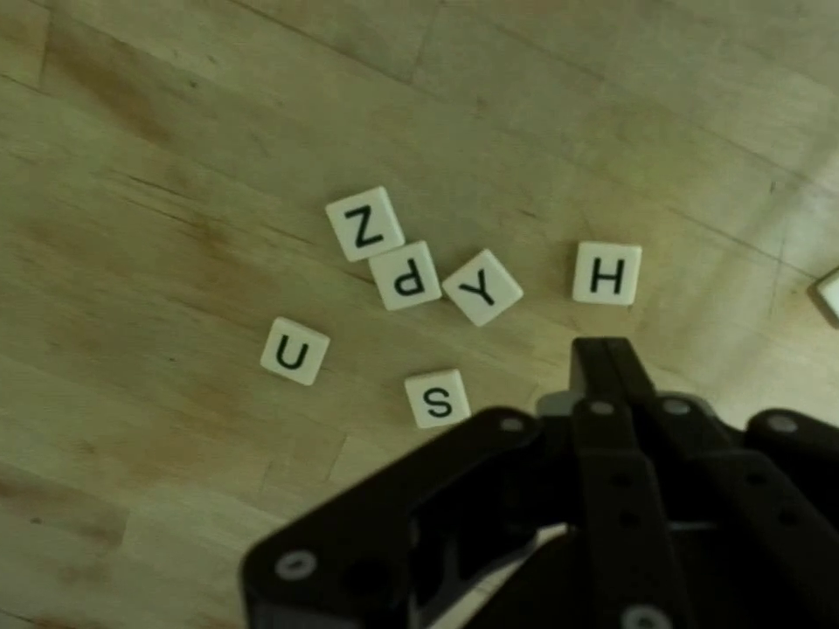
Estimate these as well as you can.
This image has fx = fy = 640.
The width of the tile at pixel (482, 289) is 0.02 m.
